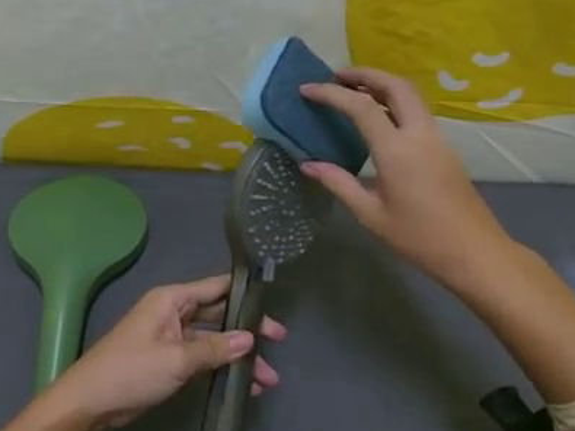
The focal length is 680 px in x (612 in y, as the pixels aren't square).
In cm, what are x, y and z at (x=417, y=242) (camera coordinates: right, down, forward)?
(7.4, 1.6, 41.9)

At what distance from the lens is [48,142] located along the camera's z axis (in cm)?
65.8

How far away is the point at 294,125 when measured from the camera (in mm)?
429

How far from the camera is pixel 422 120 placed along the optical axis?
17.19 inches

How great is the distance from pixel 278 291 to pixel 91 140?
0.241 m

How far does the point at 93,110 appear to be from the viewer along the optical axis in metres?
0.611

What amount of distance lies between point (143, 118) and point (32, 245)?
16.3 cm

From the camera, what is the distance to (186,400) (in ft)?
1.817

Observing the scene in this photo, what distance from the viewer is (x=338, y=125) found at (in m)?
0.455

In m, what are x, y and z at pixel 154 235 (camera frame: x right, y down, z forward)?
(-0.181, 0.031, 0.933)

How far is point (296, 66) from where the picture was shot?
1.420ft

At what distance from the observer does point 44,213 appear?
2.035ft

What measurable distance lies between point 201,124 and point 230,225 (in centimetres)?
20.9

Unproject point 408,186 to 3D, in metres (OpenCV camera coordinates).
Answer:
(0.070, -0.020, 0.417)

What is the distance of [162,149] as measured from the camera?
0.672 meters
